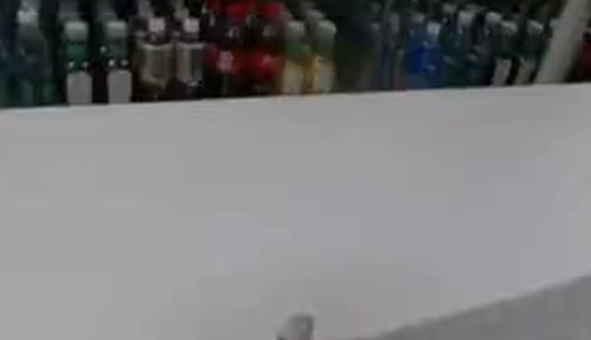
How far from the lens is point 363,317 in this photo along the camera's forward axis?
0.850ft

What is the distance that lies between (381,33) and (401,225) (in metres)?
0.955

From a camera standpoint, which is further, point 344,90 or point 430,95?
point 344,90

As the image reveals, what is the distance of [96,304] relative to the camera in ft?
0.788

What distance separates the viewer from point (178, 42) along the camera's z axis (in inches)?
45.39

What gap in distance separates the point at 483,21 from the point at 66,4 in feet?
3.014

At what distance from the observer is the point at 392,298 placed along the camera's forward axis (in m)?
0.272

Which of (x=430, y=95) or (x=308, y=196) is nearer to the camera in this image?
(x=308, y=196)

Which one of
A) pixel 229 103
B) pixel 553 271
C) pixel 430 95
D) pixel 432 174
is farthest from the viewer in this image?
pixel 430 95

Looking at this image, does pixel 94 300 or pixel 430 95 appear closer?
pixel 94 300

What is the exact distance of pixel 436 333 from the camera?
25.7 cm

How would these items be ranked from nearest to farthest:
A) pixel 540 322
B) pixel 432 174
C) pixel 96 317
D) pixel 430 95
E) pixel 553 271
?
1. pixel 96 317
2. pixel 540 322
3. pixel 553 271
4. pixel 432 174
5. pixel 430 95

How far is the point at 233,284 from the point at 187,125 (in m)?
0.146

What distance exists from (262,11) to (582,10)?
2.100ft

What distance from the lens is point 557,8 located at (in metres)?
1.579

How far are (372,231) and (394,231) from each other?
0.040ft

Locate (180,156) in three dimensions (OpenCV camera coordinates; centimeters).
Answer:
(-6.7, -0.8, 34.7)

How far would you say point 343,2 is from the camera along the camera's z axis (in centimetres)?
129.7

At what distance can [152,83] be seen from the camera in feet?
3.852

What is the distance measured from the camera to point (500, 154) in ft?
1.343

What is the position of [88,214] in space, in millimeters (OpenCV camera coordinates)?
(-101, 22, 289)

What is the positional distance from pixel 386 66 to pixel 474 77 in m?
0.324

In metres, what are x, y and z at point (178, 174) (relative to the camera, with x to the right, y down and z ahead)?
(-0.065, 0.003, 0.331)
